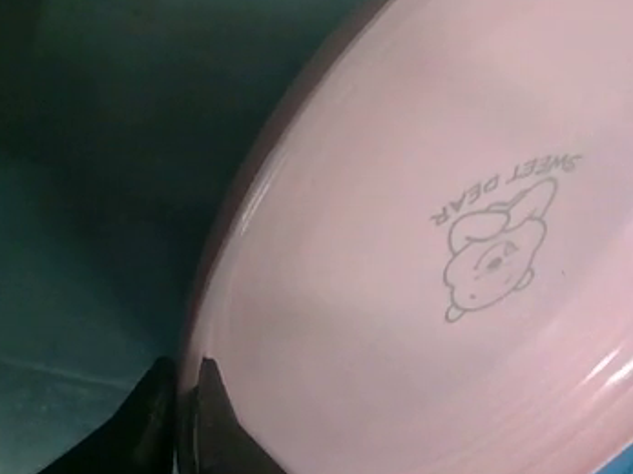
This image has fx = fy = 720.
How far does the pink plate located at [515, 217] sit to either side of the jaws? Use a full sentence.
Lining my fingers up with the pink plate located at [515, 217] takes a sideways move of 0.081 m to the right.
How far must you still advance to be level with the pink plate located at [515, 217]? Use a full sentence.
Depth-wise, along the approach, the pink plate located at [515, 217] lies in front of the fingers by 0.045 m.
